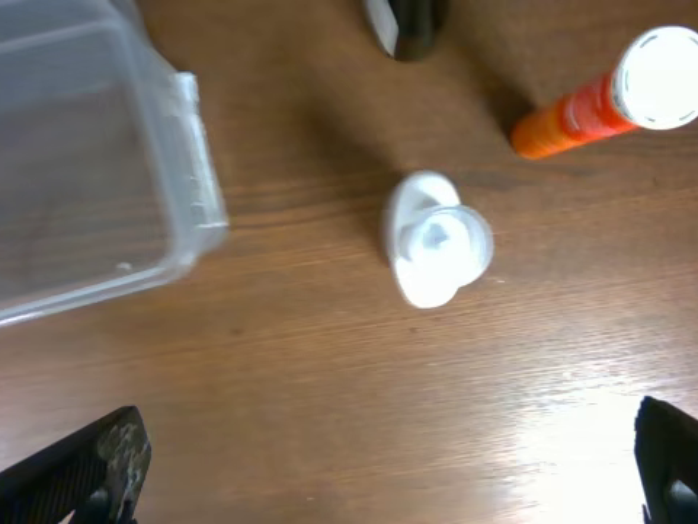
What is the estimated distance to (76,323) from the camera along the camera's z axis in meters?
0.317

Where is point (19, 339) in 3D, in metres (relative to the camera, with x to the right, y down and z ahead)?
(-0.216, 0.051, 0.319)

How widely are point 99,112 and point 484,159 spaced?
0.803ft

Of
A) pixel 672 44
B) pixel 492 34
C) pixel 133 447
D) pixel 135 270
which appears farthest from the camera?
pixel 135 270

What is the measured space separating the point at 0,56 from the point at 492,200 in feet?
1.051

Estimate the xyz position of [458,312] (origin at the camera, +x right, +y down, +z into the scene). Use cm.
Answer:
(7.3, 3.3, 30.8)

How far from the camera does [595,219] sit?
0.299 metres

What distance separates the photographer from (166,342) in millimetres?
316

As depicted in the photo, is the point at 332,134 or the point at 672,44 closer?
the point at 672,44

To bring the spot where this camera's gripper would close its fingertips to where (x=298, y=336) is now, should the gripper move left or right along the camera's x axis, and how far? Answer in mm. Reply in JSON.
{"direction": "left", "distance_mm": 37}

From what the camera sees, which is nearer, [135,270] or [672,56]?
[672,56]

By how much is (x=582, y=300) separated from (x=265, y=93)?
245 mm

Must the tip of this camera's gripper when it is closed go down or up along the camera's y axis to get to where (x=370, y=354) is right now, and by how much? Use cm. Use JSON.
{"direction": "down", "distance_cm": 2.7}

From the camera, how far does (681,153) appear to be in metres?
0.293

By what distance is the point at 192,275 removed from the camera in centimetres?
31.1

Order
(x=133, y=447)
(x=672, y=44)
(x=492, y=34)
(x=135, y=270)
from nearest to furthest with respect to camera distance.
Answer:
(x=133, y=447)
(x=672, y=44)
(x=492, y=34)
(x=135, y=270)

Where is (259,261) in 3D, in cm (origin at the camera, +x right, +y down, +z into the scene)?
(-5.7, -0.1, 30.9)

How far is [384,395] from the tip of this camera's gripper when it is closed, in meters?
0.228

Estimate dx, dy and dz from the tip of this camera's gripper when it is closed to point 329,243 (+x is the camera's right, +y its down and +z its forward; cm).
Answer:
(-1.7, -4.6, 21.1)

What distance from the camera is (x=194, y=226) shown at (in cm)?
30.7

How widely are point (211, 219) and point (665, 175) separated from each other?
0.966 feet

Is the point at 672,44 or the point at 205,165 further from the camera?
the point at 205,165

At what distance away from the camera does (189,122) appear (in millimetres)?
300

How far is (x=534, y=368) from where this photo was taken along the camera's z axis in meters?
0.310

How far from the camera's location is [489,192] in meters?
0.299

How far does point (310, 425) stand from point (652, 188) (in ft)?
0.900

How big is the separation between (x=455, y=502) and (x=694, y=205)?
0.255m
